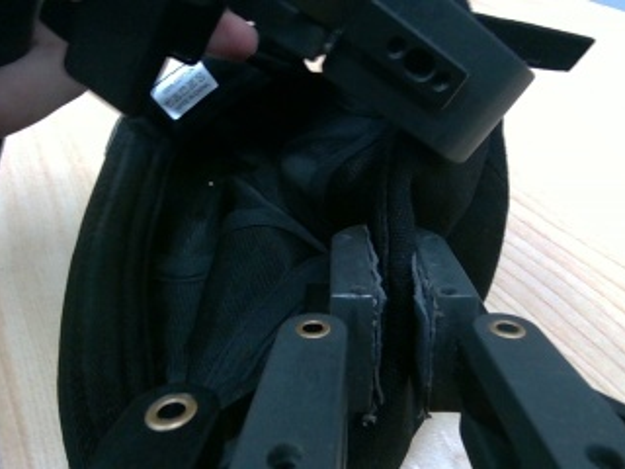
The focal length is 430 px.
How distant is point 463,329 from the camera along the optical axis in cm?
7.5

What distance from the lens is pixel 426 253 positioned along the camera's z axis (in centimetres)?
9.2

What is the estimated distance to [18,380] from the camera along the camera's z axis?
0.18 metres

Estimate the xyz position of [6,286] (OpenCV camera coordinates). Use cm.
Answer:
(-14.3, 2.4, 21.0)

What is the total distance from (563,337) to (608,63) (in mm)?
289

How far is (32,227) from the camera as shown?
0.24 metres

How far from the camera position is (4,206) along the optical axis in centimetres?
25.0

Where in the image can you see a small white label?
[186,92]

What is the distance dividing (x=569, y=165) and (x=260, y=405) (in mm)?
262

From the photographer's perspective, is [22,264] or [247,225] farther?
[22,264]

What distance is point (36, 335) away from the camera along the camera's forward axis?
19.0 centimetres

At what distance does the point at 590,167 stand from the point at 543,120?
2.11 inches

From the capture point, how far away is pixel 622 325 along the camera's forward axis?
17.3 cm

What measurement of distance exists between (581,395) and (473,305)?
0.99 inches

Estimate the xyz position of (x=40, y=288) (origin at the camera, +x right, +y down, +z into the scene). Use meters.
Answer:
(-0.127, 0.025, 0.208)

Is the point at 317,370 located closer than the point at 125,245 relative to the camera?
Yes

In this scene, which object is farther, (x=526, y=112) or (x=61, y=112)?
(x=61, y=112)

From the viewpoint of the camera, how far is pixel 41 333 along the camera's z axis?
191mm
